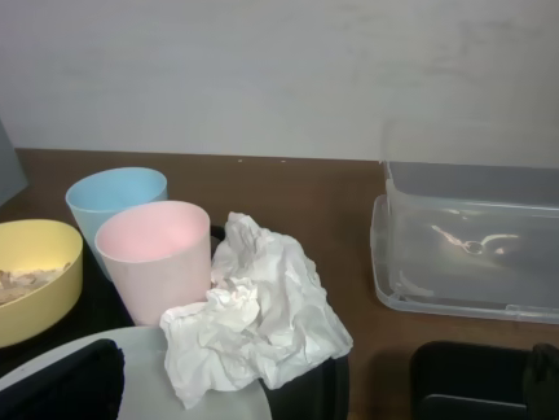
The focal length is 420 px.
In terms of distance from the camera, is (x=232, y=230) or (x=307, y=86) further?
(x=307, y=86)

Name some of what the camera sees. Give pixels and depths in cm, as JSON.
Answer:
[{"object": "napkin", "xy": [255, 320], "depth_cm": 28.3}]

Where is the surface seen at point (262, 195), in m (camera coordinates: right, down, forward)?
(-0.020, -0.019, 0.532)

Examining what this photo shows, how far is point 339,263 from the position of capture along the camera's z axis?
0.403 metres

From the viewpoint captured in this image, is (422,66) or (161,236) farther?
(422,66)

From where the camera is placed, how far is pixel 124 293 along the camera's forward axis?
300 millimetres

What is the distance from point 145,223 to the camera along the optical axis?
333 millimetres

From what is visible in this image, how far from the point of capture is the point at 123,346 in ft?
0.992

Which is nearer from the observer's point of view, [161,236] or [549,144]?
[161,236]

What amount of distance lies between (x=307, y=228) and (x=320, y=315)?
201 mm

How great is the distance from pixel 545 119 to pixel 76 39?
0.651m

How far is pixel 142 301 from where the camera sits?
29.5 centimetres

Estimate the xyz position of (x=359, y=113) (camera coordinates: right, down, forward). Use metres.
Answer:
(0.113, -0.136, 0.583)

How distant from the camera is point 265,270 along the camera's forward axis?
0.994 ft

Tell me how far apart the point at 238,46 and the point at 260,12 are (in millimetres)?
52

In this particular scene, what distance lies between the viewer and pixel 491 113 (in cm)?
55.3

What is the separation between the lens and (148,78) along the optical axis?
0.607 metres

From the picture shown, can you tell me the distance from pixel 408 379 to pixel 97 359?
0.247 m
